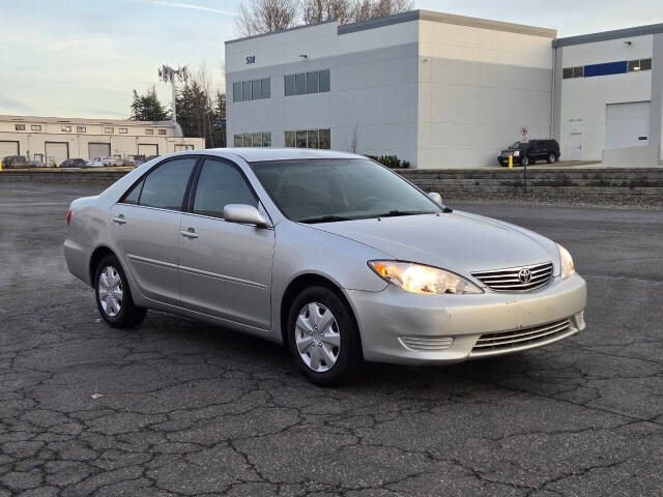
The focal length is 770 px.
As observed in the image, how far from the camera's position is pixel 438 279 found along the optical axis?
455cm

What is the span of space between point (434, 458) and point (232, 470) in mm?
984

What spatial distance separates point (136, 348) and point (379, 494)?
3338 millimetres

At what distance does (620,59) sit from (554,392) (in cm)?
5078

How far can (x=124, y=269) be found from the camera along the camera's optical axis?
21.7 ft

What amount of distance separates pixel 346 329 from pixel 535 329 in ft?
3.89

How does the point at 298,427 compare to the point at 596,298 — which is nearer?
the point at 298,427

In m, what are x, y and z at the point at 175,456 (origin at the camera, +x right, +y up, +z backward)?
(-0.78, -1.04, -3.88)

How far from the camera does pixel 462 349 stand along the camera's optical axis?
4543 mm

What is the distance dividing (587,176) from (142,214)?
2071cm

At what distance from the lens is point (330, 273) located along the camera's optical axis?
477 centimetres

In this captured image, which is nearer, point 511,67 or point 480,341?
point 480,341

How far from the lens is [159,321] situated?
7250mm

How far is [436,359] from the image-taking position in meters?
4.53

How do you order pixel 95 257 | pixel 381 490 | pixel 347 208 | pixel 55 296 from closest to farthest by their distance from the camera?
pixel 381 490, pixel 347 208, pixel 95 257, pixel 55 296

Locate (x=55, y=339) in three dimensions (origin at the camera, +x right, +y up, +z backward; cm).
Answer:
(-234, -77, -654)

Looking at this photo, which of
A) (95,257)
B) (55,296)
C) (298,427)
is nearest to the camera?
(298,427)

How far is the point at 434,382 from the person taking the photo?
509cm

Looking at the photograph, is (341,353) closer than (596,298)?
Yes

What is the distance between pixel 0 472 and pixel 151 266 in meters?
2.76

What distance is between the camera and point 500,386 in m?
4.98

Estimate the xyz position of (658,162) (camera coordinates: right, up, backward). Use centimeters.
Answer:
(1609, 426, -3794)

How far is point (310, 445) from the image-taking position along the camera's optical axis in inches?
157
